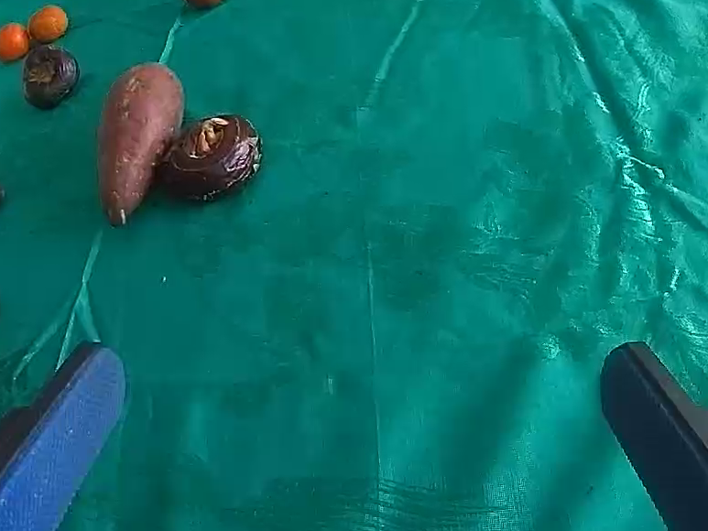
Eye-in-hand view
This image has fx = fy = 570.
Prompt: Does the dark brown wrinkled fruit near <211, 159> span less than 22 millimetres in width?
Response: Nope

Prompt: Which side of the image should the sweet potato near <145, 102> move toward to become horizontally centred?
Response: Right

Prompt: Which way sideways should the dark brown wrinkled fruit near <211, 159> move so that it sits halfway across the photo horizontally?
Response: Right

